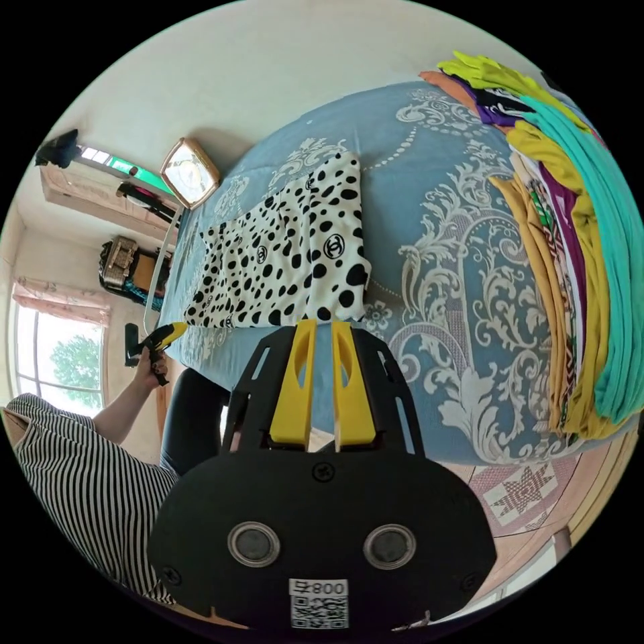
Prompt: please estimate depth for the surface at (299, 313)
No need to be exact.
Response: Close to 30 cm.

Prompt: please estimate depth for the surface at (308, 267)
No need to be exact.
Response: Close to 33 cm.

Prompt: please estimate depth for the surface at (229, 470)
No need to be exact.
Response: Close to 4 cm.

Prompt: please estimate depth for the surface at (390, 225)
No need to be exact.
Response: Close to 26 cm.

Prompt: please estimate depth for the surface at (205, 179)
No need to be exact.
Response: Close to 73 cm.

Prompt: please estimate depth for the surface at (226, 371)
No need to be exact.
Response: Close to 42 cm.

